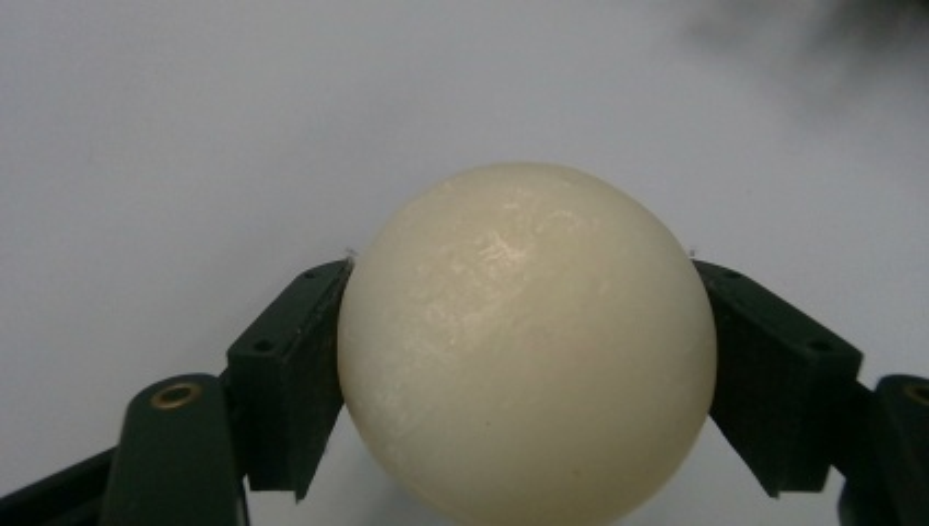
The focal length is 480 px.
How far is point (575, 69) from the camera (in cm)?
20.7
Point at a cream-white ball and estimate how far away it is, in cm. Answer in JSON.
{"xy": [526, 336], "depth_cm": 6.9}
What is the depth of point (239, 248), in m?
0.168
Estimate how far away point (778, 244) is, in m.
0.173
